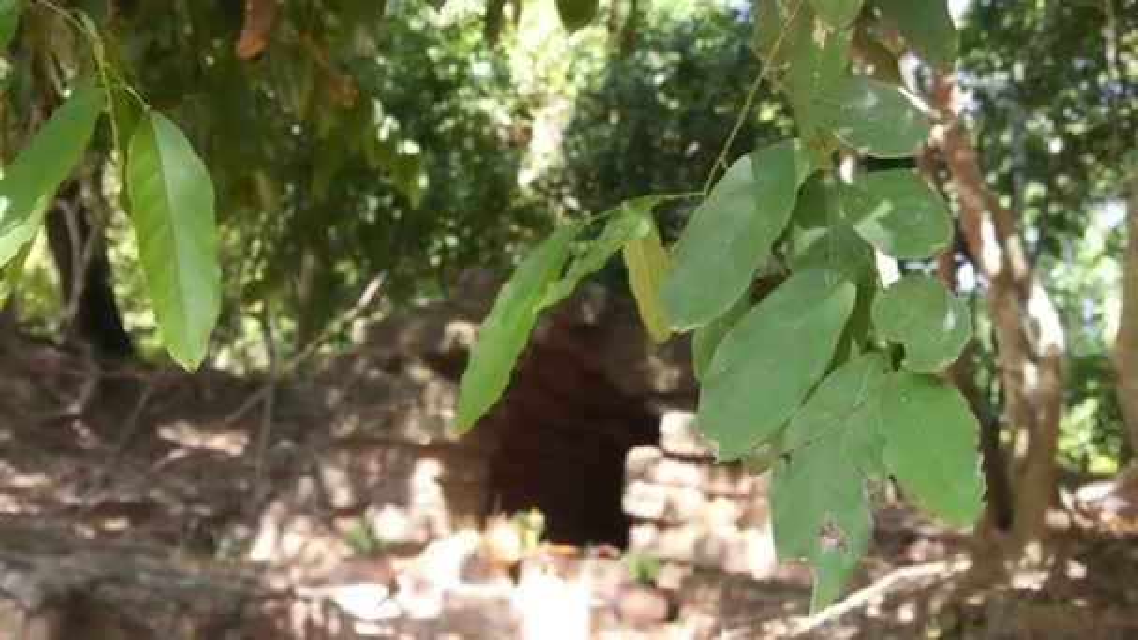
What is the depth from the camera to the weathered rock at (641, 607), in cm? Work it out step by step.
Opposite edges: (615, 605), (674, 605)
Physical size across the view ≈ 26.0 cm
Size in the image = 674 − 615 = 59 px
Focal length ≈ 1560 px
Distance = focal length × physical size ÷ size in the image = 1560 × 26.0 ÷ 59 = 687.5 cm
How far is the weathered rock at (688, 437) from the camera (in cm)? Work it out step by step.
Opposite edges: (659, 446), (713, 446)
Physical size across the view ≈ 24.8 cm
Size in the image = 713 − 659 = 54 px
Distance = focal length × physical size ÷ size in the image = 1560 × 24.8 ÷ 54 = 716.4 cm
